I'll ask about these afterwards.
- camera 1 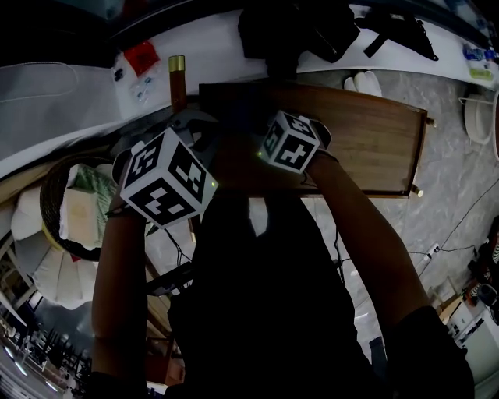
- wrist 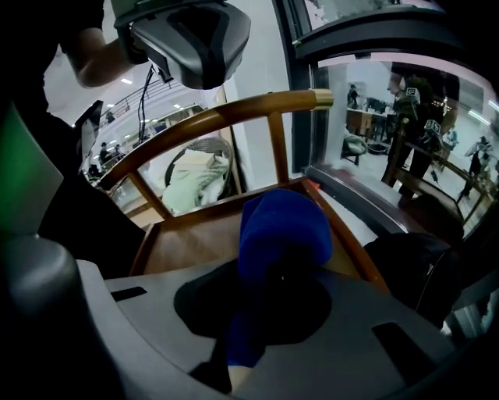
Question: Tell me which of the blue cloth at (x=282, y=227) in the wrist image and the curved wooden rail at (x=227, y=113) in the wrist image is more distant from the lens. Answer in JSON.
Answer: {"answer": "curved wooden rail"}

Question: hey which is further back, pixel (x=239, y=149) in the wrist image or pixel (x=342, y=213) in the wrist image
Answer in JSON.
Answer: {"answer": "pixel (x=239, y=149) in the wrist image"}

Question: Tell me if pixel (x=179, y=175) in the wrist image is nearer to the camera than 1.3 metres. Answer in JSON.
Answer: {"answer": true}

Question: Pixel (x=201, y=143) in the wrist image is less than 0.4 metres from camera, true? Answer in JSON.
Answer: {"answer": false}

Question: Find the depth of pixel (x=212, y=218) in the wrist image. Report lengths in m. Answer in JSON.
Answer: {"answer_m": 0.181}

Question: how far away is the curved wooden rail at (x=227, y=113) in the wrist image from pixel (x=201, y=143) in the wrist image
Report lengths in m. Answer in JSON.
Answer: {"answer_m": 0.808}

